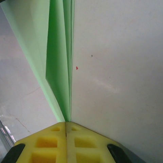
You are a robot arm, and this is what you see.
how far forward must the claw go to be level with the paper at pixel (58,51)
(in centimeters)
1.5 cm

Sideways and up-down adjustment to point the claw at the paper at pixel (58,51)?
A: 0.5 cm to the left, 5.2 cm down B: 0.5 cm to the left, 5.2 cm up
B

